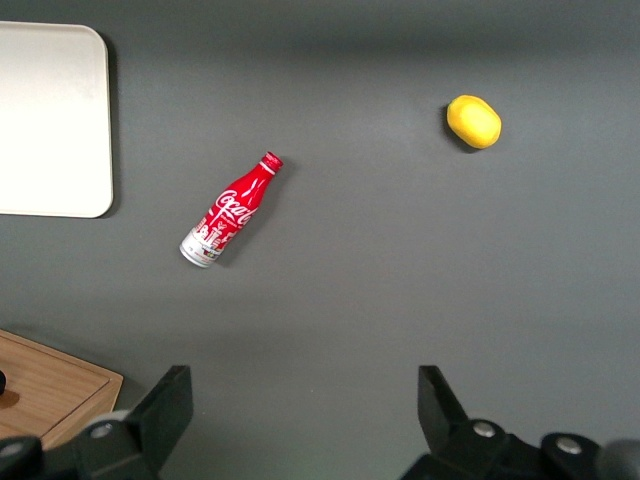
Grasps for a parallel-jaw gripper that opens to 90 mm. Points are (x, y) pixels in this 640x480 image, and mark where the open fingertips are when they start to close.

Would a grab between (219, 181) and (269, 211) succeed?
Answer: Yes

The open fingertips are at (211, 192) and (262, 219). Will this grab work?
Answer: Yes

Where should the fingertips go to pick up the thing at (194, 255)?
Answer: [[216, 191], [254, 224]]

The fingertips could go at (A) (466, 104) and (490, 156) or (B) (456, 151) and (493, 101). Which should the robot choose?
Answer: B

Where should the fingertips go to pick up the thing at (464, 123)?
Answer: [[453, 143], [488, 102]]

